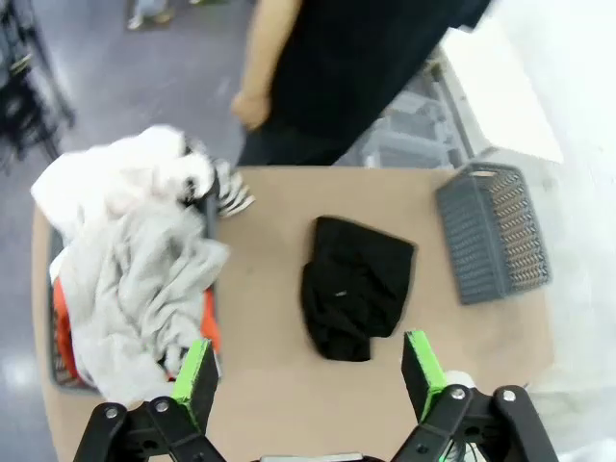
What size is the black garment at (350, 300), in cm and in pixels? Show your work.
Real size ~ 24.5 cm
Opposite edges: (335, 359), (369, 228)
Size in the image = sqrt((369 - 335)**2 + (359 - 228)**2) = 135 px
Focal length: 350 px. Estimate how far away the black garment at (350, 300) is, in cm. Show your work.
Depth = focal length * real size / size in the image = 350 * 24.5 / 135 = 63.5 cm
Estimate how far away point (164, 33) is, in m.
1.697
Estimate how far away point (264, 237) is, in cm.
59.8
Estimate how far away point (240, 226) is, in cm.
58.8
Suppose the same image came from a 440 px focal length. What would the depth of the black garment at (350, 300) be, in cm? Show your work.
Depth = focal length * real size / size in the image = 440 * 24.5 / 135 = 79.9 cm
